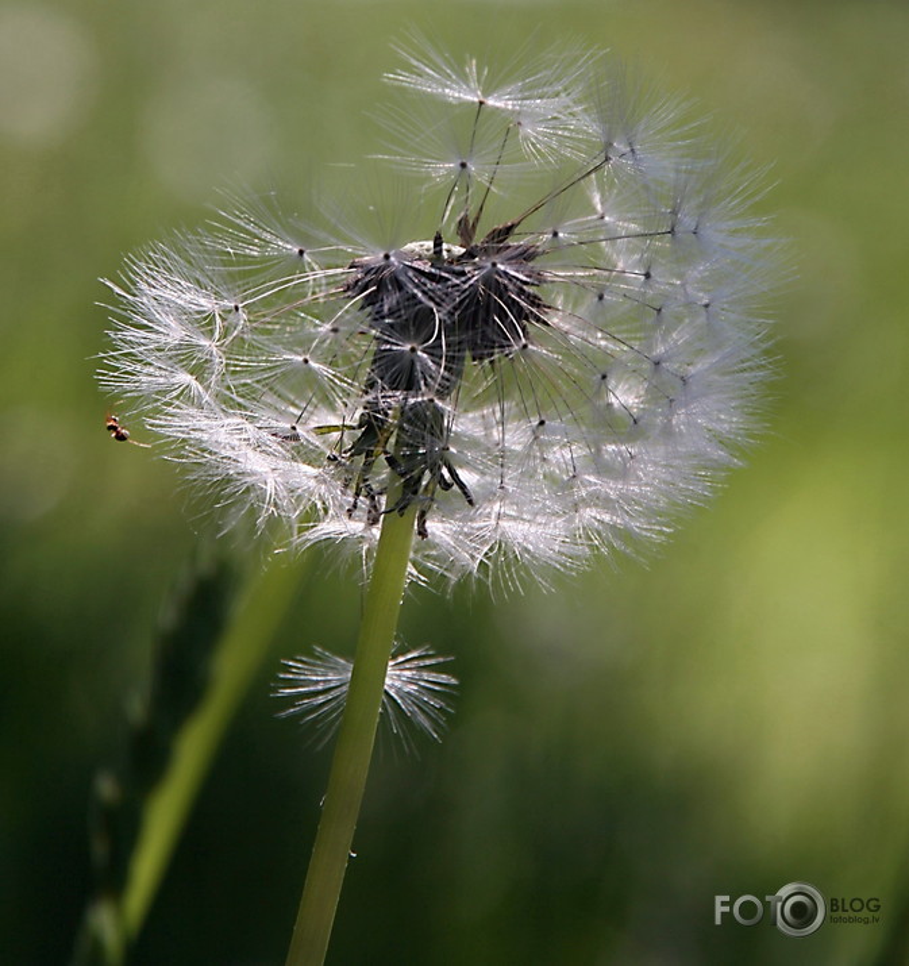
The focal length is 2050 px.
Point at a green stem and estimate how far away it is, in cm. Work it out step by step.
Position in the image: (203, 738)
Edge pixels: (127, 938), (281, 562)
Span in pixels = √((281 − 127)² + (938 − 562)²) = 406 px
Actual span ≈ 3.0 cm
Distance from the camera = focal length × actual span ÷ span in pixels = 2050 × 3.0 ÷ 406 = 15.1 cm
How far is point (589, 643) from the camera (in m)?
0.217
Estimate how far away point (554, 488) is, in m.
0.143
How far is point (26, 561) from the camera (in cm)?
21.1
